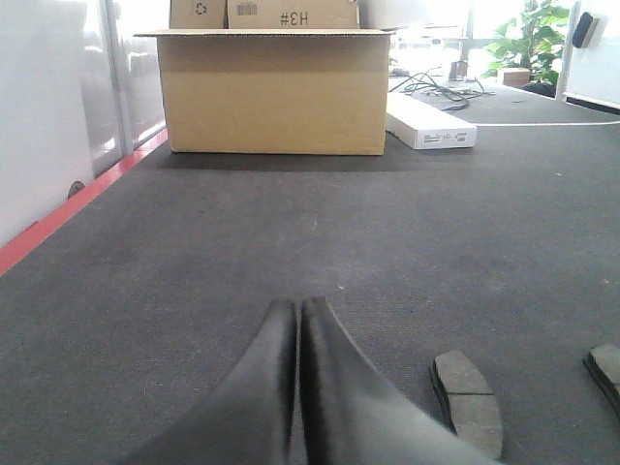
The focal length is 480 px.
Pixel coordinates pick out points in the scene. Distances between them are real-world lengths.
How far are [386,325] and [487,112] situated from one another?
4.091 ft

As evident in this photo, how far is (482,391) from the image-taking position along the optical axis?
13.34 inches

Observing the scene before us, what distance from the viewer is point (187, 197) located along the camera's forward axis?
77.1 centimetres

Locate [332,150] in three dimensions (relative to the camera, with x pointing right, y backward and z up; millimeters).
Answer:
(76, -1000, 128)

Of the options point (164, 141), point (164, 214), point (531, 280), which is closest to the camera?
point (531, 280)

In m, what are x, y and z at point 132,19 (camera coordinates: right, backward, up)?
(-0.383, -1.123, 0.447)

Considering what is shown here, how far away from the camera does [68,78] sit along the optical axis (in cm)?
82.9

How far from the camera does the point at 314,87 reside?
95.3 centimetres

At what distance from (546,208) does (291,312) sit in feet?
2.311

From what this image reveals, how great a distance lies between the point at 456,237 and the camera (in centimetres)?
61.2

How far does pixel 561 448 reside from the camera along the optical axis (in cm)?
30.9

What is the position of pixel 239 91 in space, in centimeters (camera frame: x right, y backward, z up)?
(-11.4, -96.3, 24.2)

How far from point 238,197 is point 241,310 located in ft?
1.092

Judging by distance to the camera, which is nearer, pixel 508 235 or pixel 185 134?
pixel 508 235

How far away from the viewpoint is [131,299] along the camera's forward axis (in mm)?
481

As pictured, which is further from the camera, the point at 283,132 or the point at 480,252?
the point at 283,132

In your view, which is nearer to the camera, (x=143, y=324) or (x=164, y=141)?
(x=143, y=324)

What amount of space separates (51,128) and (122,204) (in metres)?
0.175

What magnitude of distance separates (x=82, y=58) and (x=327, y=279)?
66.7 cm

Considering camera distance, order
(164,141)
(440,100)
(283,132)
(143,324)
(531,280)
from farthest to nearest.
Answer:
(440,100) > (164,141) > (283,132) > (531,280) > (143,324)

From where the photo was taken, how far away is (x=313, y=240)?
61.0 cm

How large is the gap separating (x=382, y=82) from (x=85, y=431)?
80.0cm

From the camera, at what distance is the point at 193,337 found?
0.422 meters
